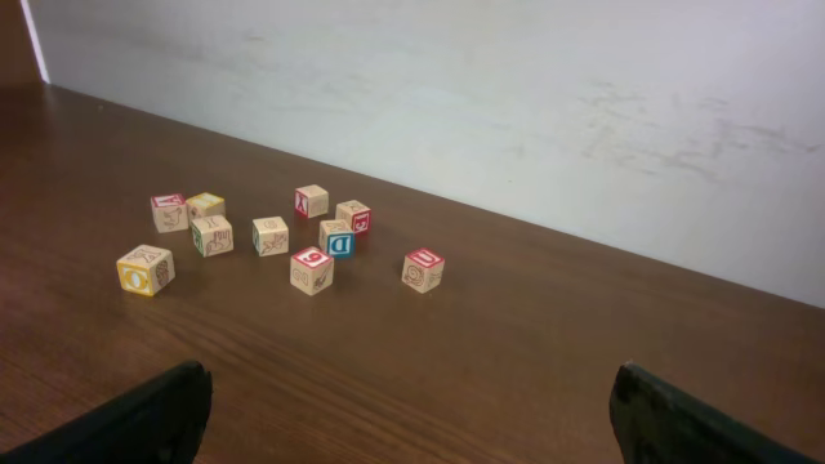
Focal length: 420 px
- Hit the yellow-green-marked block at (x=270, y=235) from its left side, as seen in the image: would it move toward the picture's middle?
= yes
- If the yellow-green-marked block at (x=270, y=235) were knocked straight sideways toward the closer of the photo's left and right edges, which edge would it head for, left or right?
= left
